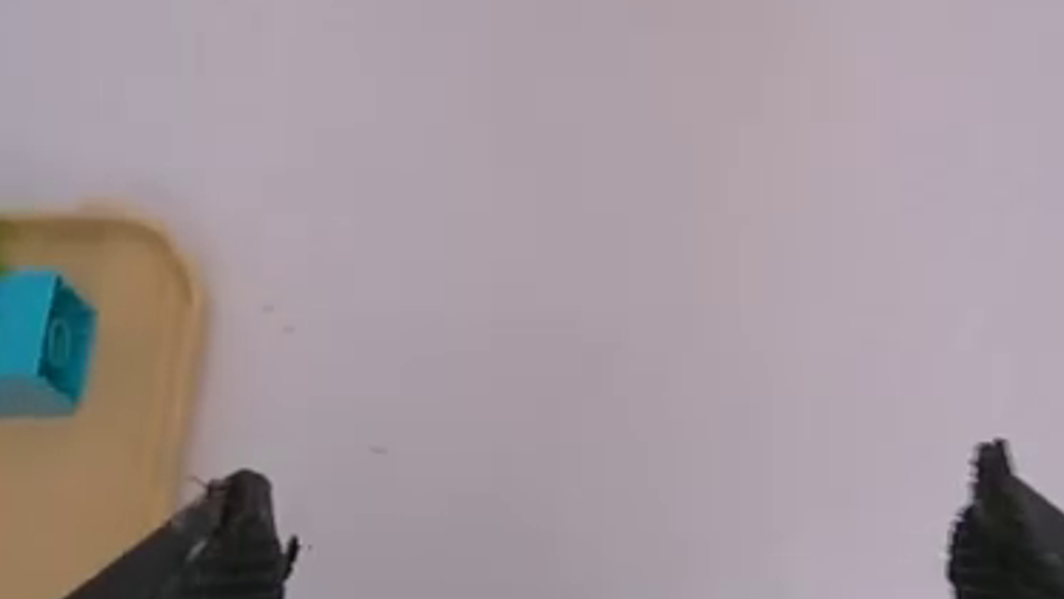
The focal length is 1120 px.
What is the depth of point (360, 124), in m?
0.37
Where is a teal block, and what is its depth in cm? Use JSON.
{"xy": [27, 335], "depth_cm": 29.5}
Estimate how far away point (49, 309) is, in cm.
30.1
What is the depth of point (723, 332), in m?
0.33
